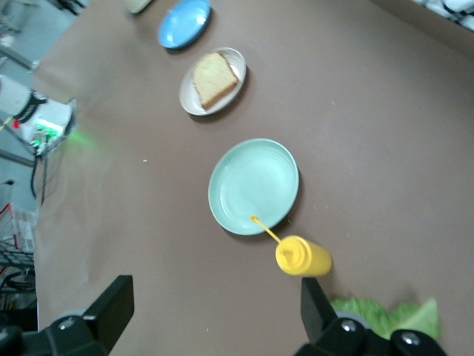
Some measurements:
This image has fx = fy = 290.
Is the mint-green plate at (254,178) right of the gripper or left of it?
right
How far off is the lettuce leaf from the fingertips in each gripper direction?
24.0 cm to the right, 14.6 cm down and 19.8 cm forward
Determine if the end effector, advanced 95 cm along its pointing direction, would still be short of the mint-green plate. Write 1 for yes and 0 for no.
0
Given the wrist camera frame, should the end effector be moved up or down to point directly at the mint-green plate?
up
